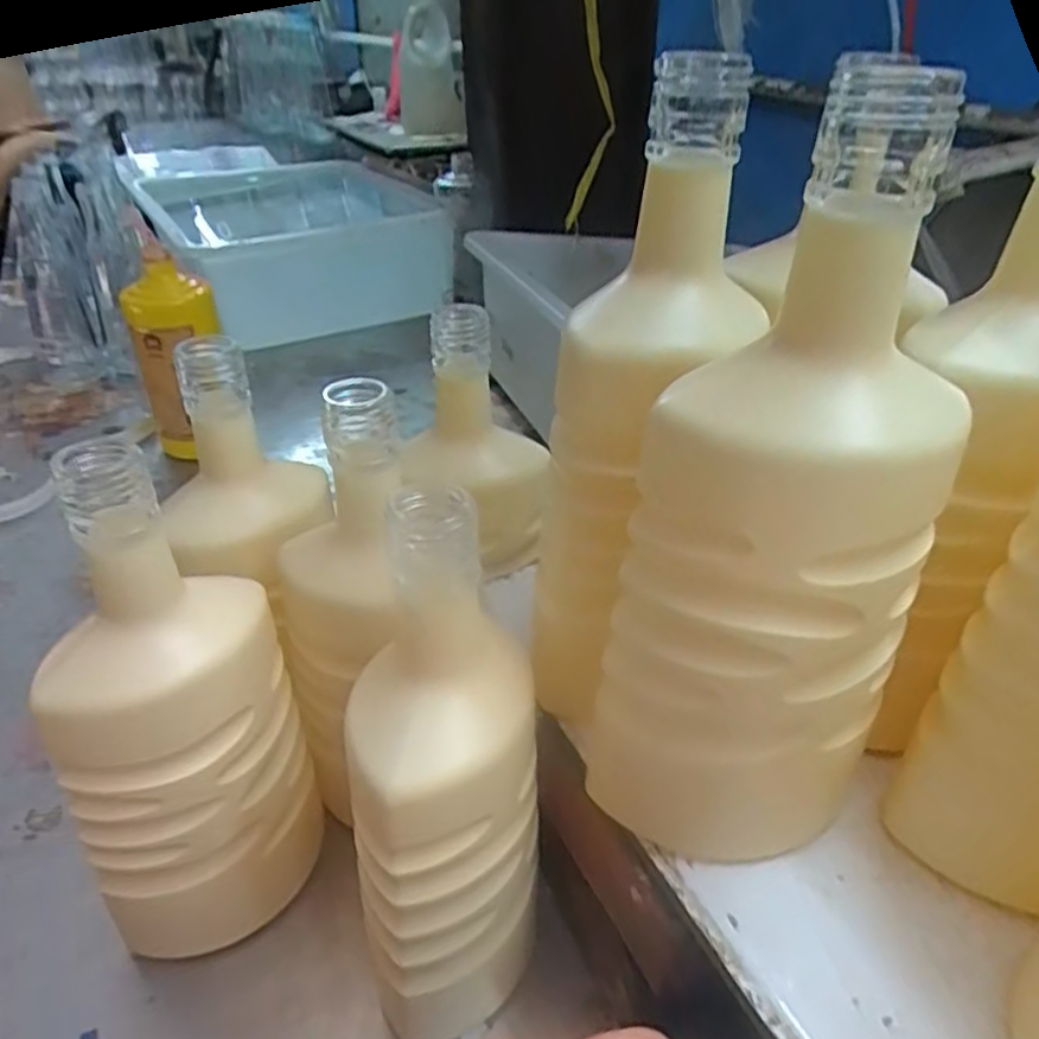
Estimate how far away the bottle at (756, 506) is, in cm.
24.6
